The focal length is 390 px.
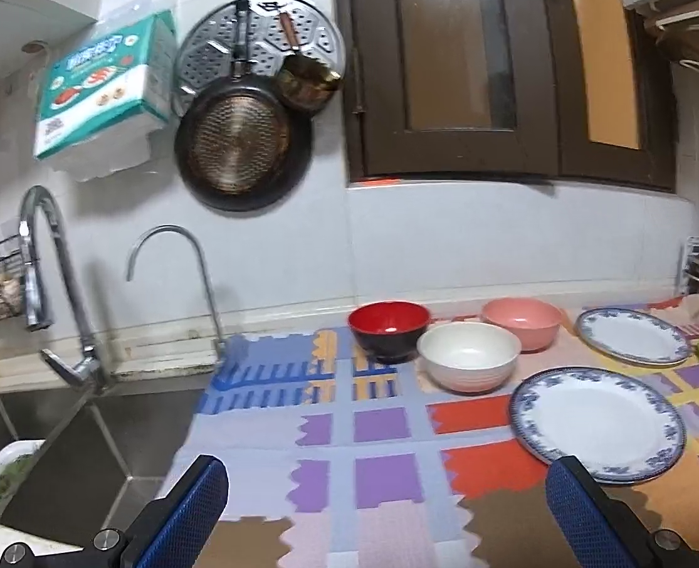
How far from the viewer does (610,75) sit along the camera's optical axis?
0.60 m

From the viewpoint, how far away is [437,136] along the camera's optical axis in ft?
2.00

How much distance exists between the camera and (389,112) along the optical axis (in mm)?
626

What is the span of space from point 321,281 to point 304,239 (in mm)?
77

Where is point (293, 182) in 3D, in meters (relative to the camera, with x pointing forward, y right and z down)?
(0.599, -0.090, -0.163)

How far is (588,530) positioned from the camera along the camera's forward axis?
0.06 m

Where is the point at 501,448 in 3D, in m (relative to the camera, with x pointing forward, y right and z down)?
(0.342, 0.154, 0.164)

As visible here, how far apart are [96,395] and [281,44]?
0.68 m

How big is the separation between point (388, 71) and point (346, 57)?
7.7cm

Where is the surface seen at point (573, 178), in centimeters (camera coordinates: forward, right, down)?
(65.9, 43.5, -22.8)

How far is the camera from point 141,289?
65.3 centimetres

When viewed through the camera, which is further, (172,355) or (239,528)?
(172,355)

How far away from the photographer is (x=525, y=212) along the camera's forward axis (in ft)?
2.03

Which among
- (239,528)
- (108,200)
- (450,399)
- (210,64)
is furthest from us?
(108,200)

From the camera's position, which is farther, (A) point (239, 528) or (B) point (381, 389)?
(B) point (381, 389)

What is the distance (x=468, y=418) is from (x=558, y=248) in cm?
41.1

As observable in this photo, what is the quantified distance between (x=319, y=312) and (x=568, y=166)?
562 millimetres

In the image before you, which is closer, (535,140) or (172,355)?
(535,140)

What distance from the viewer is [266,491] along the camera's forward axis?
325mm

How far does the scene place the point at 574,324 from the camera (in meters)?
0.59

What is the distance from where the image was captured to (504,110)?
1.996 feet

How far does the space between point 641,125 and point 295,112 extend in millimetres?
736

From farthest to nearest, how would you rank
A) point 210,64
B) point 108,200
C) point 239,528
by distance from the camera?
point 108,200 > point 210,64 > point 239,528
